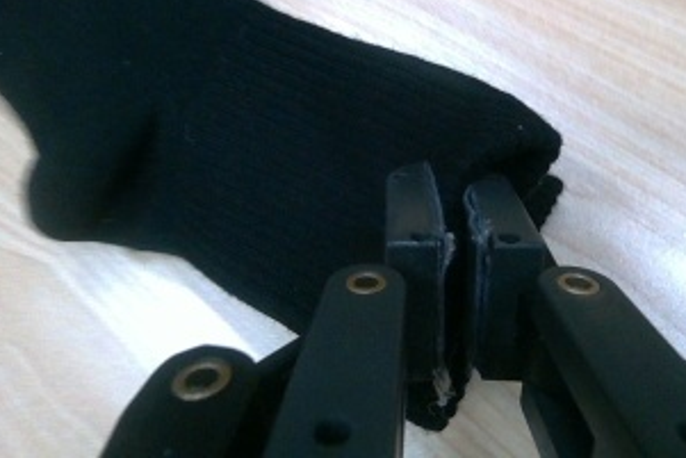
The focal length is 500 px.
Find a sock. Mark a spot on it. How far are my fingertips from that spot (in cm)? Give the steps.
Where the fingertips would meet: pixel (432, 213), depth ≈ 11.2 cm
Sock: pixel (224, 124), depth ≈ 14.3 cm
Forward = object depth − fingertip depth = 14.3 − 11.2 = 3.1 cm
Right of the fingertips ≈ -5.8 cm
Down from the fingertips ≈ -2.4 cm
Total distance = √(forward² + right² + down²) = √(3.1² + (-5.8)² + (-2.4)²) = 7.0 cm
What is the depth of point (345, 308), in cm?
6.8
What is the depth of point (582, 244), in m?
0.142
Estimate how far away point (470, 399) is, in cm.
13.1
